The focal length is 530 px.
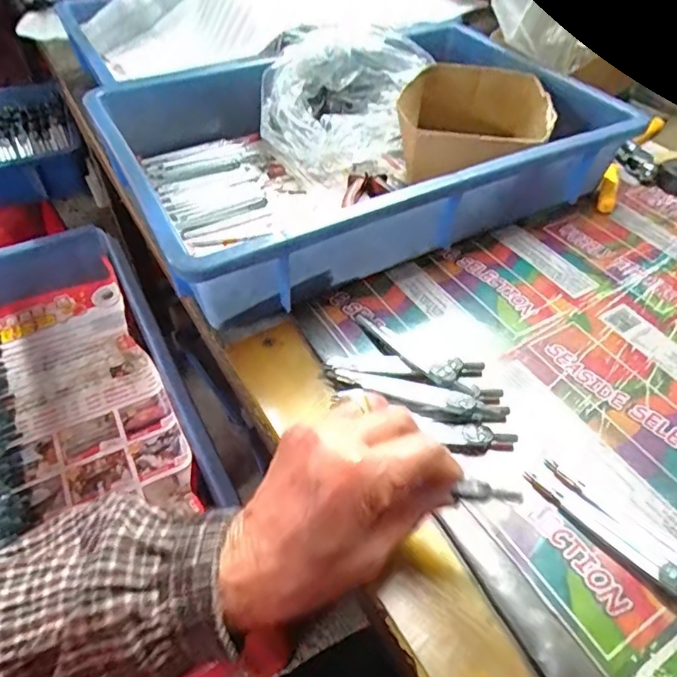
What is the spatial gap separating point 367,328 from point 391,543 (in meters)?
0.18

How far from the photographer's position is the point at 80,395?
0.55m

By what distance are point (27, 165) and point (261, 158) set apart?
419 mm

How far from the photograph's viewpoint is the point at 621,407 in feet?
1.16

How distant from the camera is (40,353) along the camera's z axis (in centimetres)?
58.5

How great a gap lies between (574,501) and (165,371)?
1.168 ft

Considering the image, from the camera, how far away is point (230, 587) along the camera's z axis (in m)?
0.22

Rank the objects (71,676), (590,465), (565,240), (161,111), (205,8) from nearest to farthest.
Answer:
1. (71,676)
2. (590,465)
3. (565,240)
4. (161,111)
5. (205,8)

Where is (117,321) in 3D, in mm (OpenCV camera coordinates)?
(-259, -19, 619)

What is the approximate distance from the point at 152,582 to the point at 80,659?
0.123 ft

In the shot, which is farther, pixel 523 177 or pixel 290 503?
pixel 523 177

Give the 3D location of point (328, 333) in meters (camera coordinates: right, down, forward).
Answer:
(-0.008, -0.004, 0.389)

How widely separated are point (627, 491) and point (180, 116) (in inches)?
19.96

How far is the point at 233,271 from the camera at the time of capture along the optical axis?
1.109ft

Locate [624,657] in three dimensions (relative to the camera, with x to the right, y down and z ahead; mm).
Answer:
(136, 152, 252)

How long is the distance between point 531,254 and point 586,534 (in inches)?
9.61

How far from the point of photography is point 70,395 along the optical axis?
551 millimetres

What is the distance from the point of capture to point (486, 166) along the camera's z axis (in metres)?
0.40

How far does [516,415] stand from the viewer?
0.35 meters

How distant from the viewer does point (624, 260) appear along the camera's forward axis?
454 millimetres

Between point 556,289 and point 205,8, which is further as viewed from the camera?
point 205,8

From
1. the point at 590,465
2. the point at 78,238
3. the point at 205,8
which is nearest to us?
the point at 590,465
